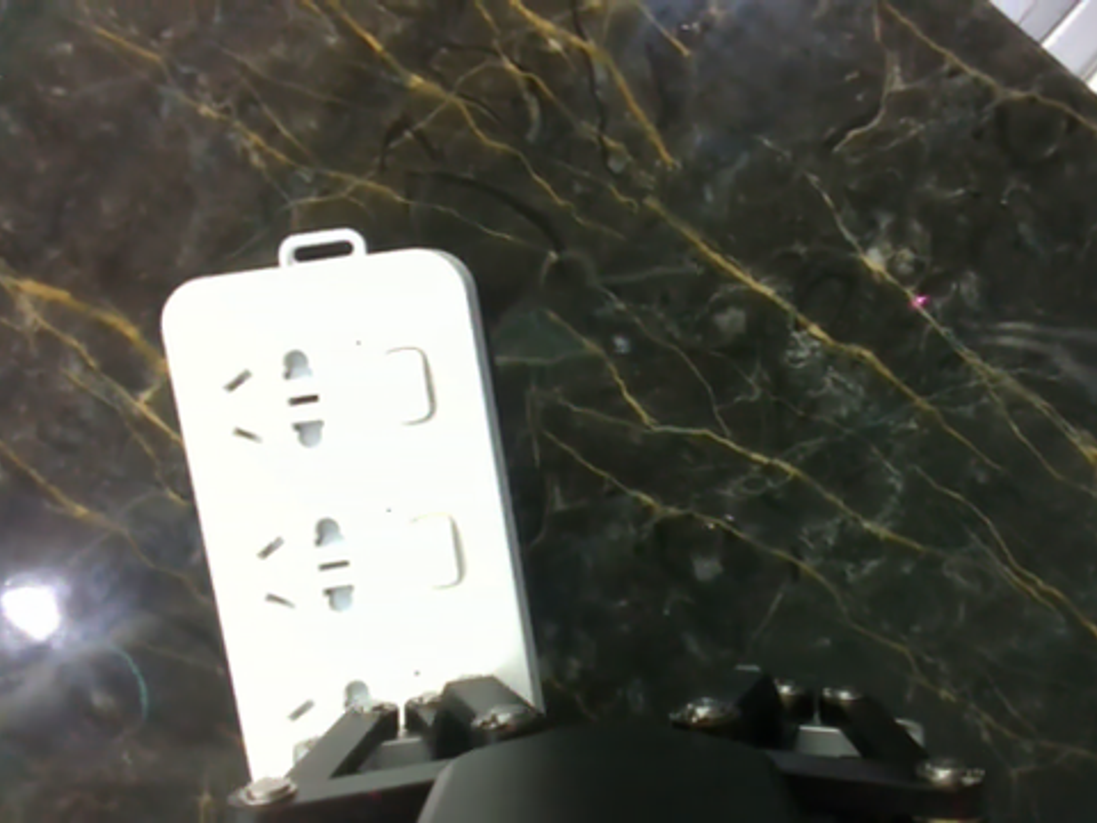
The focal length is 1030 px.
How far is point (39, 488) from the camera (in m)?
0.279
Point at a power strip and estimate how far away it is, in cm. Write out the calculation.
Location: (327, 362)
Opposite edges: (202, 522), (502, 461)
Span in the image = sqrt((502 - 202)^2 + (522 - 461)^2) = 306 px
Actual span ≈ 7.4 cm
Distance = focal length * actual span / span in the image = 1030 * 7.4 / 306 = 24.9 cm
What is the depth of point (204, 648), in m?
0.286
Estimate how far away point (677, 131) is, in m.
0.278
